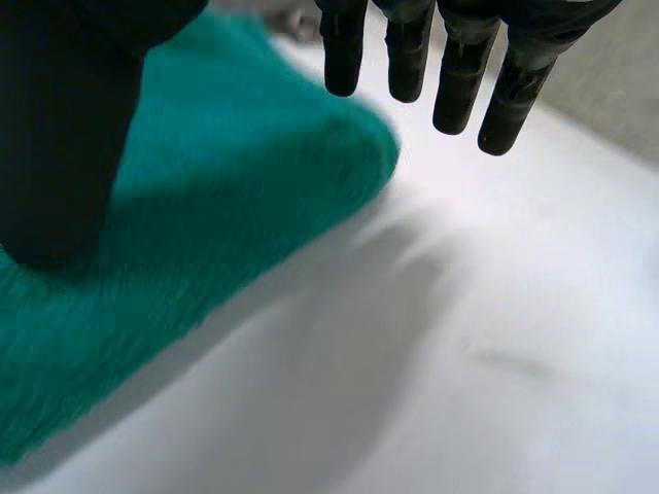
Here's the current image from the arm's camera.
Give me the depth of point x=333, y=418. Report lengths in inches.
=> 5.2 in
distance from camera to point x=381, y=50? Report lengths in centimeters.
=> 48.0 cm
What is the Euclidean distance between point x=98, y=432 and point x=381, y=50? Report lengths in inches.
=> 19.0 in
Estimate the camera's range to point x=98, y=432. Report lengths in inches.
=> 4.3 in
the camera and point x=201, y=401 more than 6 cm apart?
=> yep
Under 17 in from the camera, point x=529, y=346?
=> yep
